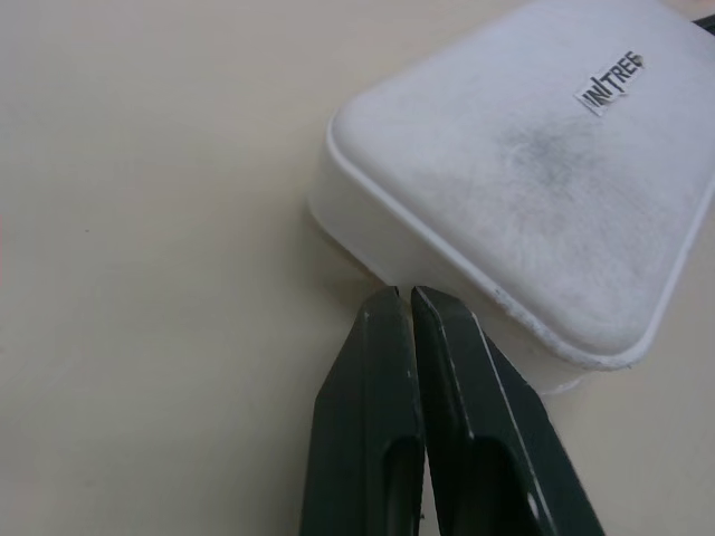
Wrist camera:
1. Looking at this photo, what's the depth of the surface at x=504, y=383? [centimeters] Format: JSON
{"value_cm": 6.5}
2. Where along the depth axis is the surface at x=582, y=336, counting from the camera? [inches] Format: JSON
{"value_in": 3.2}
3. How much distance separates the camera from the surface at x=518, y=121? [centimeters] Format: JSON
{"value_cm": 10.5}
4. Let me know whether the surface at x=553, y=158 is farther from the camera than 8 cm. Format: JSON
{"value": true}
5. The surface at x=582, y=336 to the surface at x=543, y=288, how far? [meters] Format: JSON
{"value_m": 0.012}
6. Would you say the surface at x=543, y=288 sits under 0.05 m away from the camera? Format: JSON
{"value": false}
